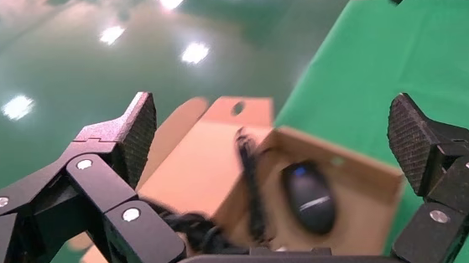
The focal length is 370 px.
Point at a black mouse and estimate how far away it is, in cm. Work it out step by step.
Location: (310, 196)
Endpoints: (294, 164), (325, 233)
Apparent span = sqrt((325 - 294)^2 + (233 - 164)^2) = 76 px
Real span: about 9.6 cm
Depth = focal length * real span / apparent span = 370 * 9.6 / 76 = 46.7 cm
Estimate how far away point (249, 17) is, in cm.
205.1
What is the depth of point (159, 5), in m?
2.305
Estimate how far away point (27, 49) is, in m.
2.197
